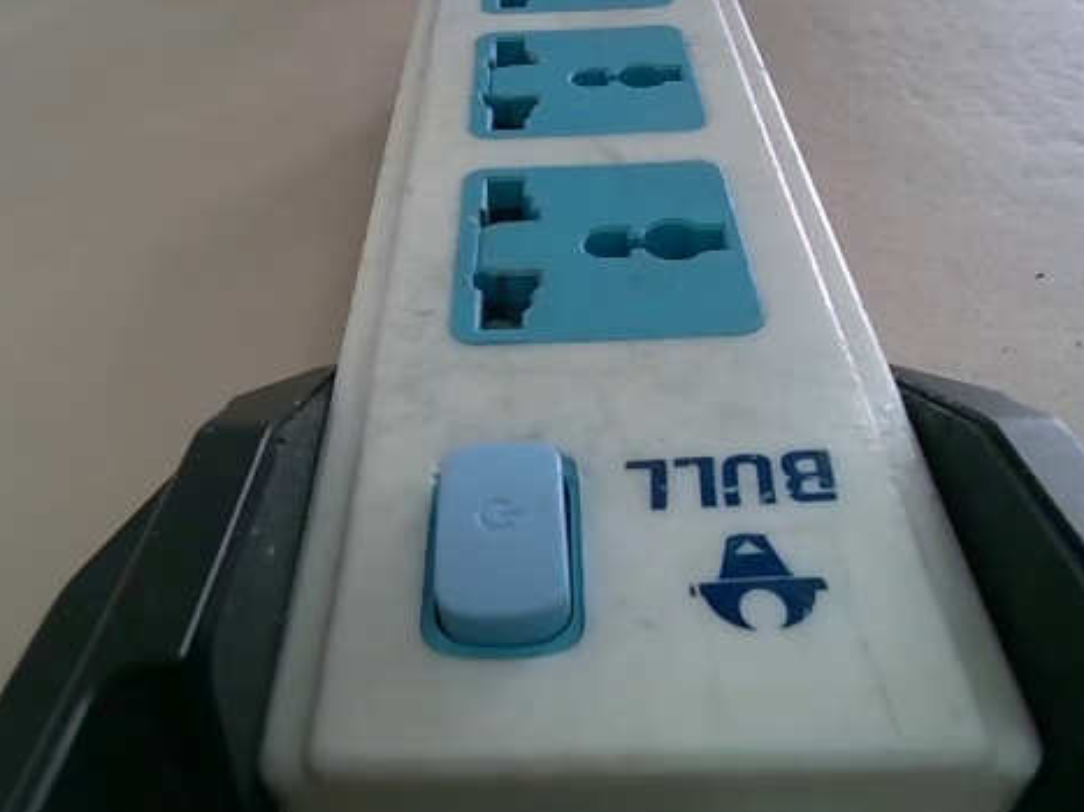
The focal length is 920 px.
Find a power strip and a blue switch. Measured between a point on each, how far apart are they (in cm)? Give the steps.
Power strip: pixel (616, 418), depth: about 8.4 cm
Blue switch: pixel (502, 548), depth: about 7.1 cm
Gap across the image: about 1.4 cm
Depth gap = 8.4 - 7.1 = 1.3 cm
Distance = sqrt(gap across the image^2 + depth gap^2) = sqrt(1.4^2 + 1.3^2) = 1.9 cm
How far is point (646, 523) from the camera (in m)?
0.076
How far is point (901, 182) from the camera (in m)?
0.161
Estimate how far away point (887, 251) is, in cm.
14.6
